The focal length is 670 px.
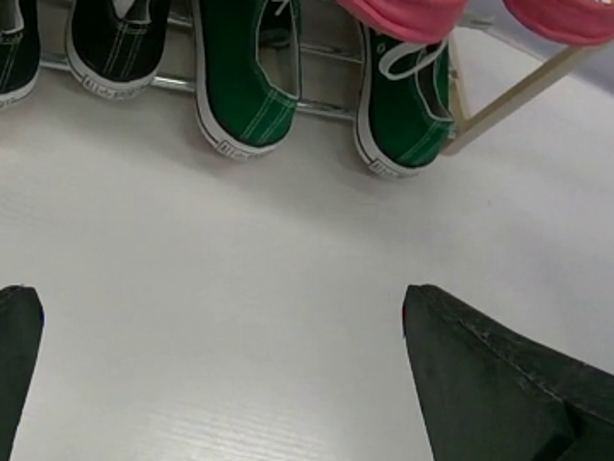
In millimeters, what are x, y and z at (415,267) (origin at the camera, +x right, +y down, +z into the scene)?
(86, 30, 549)

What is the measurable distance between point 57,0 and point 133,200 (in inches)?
6.26

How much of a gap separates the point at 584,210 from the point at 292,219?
1.042 feet

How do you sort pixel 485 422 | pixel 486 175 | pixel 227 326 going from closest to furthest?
pixel 485 422 → pixel 227 326 → pixel 486 175

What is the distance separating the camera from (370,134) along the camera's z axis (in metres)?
0.508

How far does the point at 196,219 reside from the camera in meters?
0.474

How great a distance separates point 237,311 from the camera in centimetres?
46.5

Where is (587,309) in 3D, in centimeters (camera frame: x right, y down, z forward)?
(25.1, 7.1, 62.2)

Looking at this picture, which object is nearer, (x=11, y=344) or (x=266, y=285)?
(x=11, y=344)

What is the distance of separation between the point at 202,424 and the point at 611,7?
345mm

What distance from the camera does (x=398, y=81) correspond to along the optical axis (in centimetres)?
49.1

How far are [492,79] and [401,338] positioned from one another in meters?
0.296

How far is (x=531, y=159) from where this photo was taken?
65.5cm

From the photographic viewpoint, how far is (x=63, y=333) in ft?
1.331

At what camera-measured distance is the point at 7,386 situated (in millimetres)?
126

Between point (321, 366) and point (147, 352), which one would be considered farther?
point (321, 366)

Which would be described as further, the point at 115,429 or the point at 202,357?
the point at 202,357

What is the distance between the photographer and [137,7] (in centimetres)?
40.4

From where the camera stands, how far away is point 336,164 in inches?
21.57

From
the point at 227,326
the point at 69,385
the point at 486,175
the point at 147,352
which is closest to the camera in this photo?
the point at 69,385

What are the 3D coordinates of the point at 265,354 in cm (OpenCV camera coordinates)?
(-3.0, 8.6, 46.4)

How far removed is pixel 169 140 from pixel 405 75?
0.176 meters

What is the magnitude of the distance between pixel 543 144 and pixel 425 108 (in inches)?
9.65
